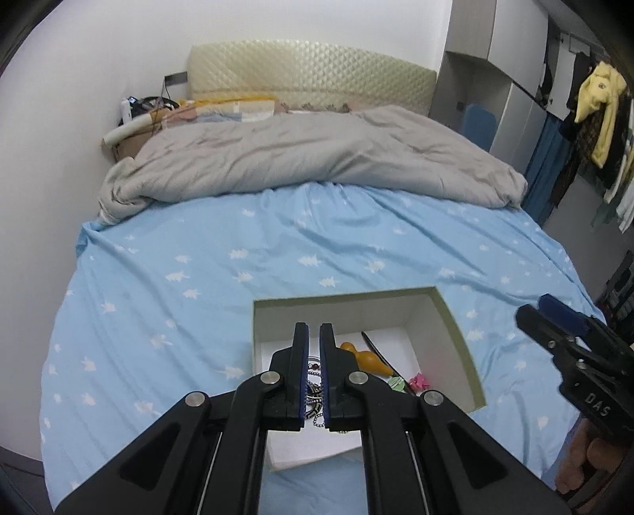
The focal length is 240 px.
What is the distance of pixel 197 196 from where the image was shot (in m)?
0.557

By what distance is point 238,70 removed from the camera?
1121mm

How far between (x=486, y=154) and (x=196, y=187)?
1222 mm

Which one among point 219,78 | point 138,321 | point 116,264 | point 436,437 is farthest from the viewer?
point 219,78

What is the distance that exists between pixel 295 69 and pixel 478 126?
1308 millimetres

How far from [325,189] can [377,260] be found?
273mm

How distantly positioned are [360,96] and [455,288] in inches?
60.45

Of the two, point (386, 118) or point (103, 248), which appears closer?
point (103, 248)

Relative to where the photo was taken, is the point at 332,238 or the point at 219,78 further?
the point at 219,78

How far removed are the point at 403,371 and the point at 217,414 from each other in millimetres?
332

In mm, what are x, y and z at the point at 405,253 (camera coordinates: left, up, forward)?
(-196, 26, 486)

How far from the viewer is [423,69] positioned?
1.240m

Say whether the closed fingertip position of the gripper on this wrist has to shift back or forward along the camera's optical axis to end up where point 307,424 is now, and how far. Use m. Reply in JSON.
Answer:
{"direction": "forward", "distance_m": 0.136}

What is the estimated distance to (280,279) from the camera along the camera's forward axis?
420mm

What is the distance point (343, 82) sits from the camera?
1296 mm

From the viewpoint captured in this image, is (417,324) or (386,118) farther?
(386,118)

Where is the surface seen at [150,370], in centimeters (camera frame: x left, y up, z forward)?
(23.4, -15.3, 27.7)

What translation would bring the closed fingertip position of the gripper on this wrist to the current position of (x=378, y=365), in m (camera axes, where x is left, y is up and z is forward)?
(-0.094, -0.105, 0.183)

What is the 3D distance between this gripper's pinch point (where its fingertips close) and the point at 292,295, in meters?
0.271

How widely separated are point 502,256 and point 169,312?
821mm

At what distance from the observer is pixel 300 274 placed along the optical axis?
17.01 inches

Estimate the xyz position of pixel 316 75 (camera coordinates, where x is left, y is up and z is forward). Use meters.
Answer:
(-0.036, 1.245, 1.241)

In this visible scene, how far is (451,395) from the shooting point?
254 mm

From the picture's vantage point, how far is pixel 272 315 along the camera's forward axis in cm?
28.4

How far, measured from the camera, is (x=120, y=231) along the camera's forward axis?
0.461 m

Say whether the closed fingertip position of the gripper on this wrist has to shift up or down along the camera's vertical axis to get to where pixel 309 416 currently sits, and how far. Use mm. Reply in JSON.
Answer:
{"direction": "down", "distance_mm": 156}

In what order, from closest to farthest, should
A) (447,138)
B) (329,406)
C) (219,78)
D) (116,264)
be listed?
(329,406), (116,264), (447,138), (219,78)
